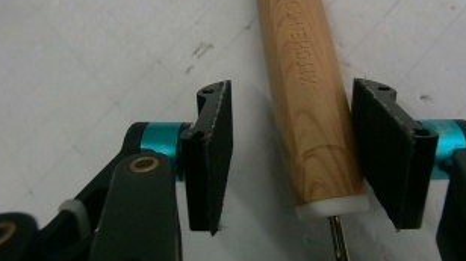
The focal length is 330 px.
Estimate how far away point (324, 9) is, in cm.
12.6
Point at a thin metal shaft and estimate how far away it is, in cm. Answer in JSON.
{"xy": [342, 257], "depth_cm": 8.3}
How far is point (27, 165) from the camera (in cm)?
13.4
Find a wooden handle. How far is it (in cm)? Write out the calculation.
Pixel: (306, 85)
Opposite edges: (266, 62), (333, 49)
Size in pixels = √((333 - 266)² + (62 - 49)²) = 68 px
Real size ≈ 2.2 cm
Depth = focal length · real size / size in pixels = 330 · 2.2 / 68 = 10.7 cm
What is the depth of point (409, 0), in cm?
11.9
